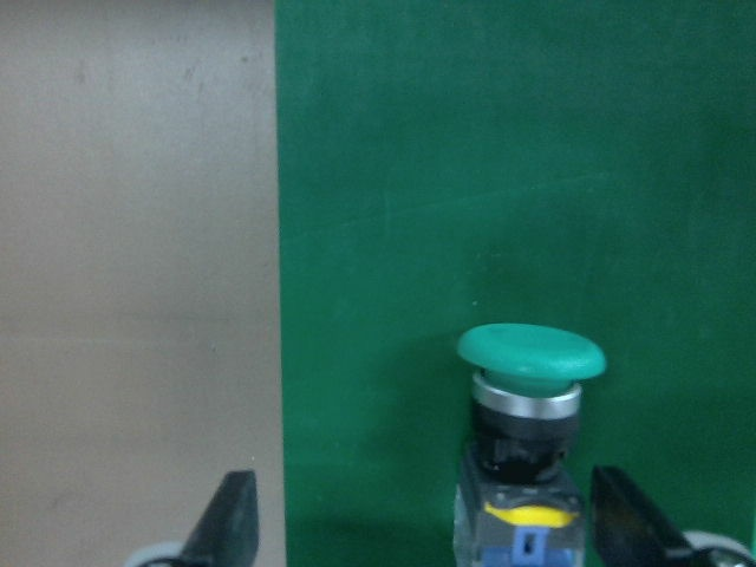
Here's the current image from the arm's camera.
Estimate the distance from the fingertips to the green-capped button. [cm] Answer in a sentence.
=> Distance from the claw tips to the green-capped button is estimated at 5.2 cm.
